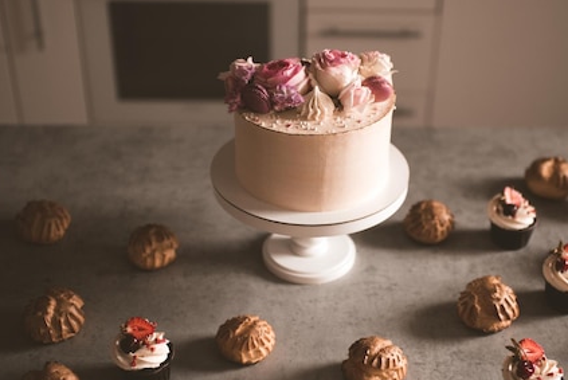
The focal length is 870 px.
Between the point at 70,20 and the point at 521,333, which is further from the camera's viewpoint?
the point at 70,20

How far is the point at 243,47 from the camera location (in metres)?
3.09

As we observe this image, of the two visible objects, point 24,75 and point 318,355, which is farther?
point 24,75

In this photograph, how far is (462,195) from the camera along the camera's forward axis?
195cm

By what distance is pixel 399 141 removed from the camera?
2.13 m

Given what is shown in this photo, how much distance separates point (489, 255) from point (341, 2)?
57.8 inches

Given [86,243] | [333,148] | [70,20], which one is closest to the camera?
[333,148]

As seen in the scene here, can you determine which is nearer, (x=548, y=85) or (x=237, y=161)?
(x=237, y=161)

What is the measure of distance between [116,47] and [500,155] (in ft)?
5.08

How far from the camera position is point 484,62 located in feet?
10.2

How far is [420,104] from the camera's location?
3.21 meters

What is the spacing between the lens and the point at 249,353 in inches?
59.0

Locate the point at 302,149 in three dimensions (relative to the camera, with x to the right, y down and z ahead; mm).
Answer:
(33, -70, 1525)

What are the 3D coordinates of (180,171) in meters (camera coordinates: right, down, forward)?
(-0.24, -0.04, 2.04)

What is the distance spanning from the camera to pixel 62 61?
3.10 m

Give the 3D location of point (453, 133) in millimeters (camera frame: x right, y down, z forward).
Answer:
(424, -141, 2175)

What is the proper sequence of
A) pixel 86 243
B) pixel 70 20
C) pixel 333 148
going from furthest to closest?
pixel 70 20 → pixel 86 243 → pixel 333 148

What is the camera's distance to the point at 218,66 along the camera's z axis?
3.13 meters

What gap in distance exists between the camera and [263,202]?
5.30ft

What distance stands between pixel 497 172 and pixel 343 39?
3.93 feet

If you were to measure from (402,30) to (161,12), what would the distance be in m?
0.83

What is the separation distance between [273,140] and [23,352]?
1.89ft

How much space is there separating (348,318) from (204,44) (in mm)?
1704
